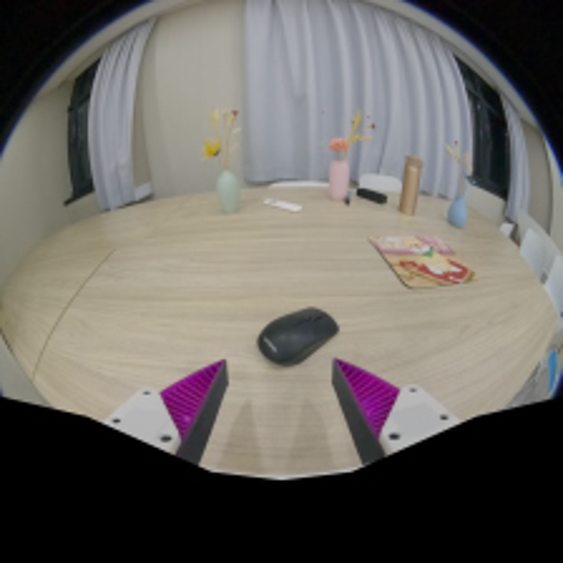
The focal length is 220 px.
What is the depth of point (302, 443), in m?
0.17
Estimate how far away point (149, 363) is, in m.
0.24
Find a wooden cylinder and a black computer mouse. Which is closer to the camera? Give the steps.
Wooden cylinder: pixel (413, 164), depth: about 55.5 cm
Black computer mouse: pixel (290, 338), depth: about 25.0 cm
Comparison: 25.0 < 55.5
Closer: black computer mouse
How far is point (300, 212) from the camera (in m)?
0.65
